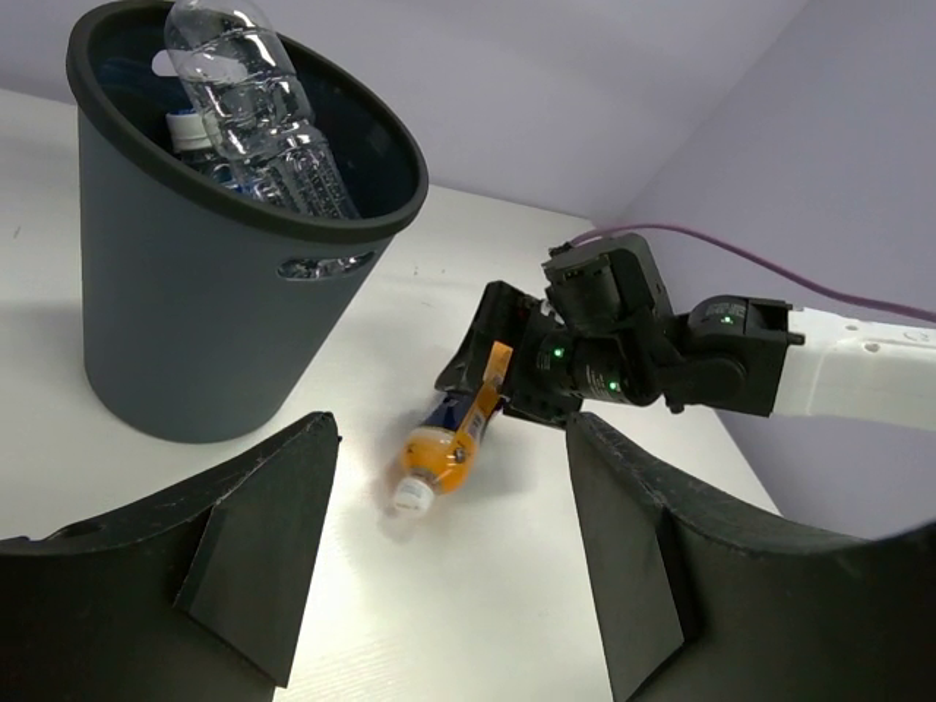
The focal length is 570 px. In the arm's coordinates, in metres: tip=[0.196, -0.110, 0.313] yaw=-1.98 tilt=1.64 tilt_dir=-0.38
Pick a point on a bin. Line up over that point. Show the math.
Bin: pixel (190, 322)
Spot straight below the gripper: (219, 690)
Error right in the image: about -0.084 m
Error up in the image: about 0.134 m
Image right, in the arm's axes = (cos(yaw), sin(yaw)) = (cos(-1.98), sin(-1.98)) = (-0.398, -0.917)
Image up, in the arm's axes = (-sin(yaw), cos(yaw)) = (0.917, -0.398)
Move = error right * image right + error up * image up = -0.084 * (-0.398, -0.917) + 0.134 * (0.917, -0.398) = (0.156, 0.024) m
Goal = tip + move = (0.196, -0.110) + (0.156, 0.024) = (0.352, -0.086) m
Distance to move = sqrt(0.156^2 + 0.024^2) = 0.158 m
Lined up to begin with (within 0.02 m)? 0.158 >= 0.02, so no
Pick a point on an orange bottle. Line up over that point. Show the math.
Orange bottle: pixel (442, 439)
Spot straight below the gripper: (219, 690)
Error right in the image: about 0.112 m
Error up in the image: about 0.182 m
Image right, in the arm's axes = (cos(yaw), sin(yaw)) = (cos(-1.98), sin(-1.98)) = (-0.398, -0.917)
Image up, in the arm's axes = (-sin(yaw), cos(yaw)) = (0.917, -0.398)
Move = error right * image right + error up * image up = 0.112 * (-0.398, -0.917) + 0.182 * (0.917, -0.398) = (0.122, -0.175) m
Goal = tip + move = (0.196, -0.110) + (0.122, -0.175) = (0.318, -0.285) m
Distance to move = sqrt(0.122^2 + (-0.175)^2) = 0.213 m
Lined up to begin with (within 0.02 m)? 0.213 >= 0.02, so no
